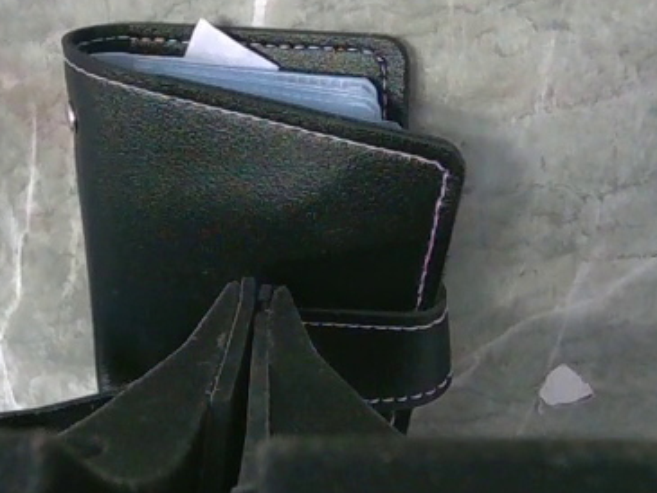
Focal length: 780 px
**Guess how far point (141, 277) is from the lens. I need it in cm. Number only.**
16.7

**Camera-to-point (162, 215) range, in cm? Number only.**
15.6

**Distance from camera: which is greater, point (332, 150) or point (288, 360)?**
point (332, 150)

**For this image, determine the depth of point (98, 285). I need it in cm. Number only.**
17.3

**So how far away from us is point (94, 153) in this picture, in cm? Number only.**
15.3

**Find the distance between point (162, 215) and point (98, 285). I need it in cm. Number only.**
3.0

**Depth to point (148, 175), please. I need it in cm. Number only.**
15.1

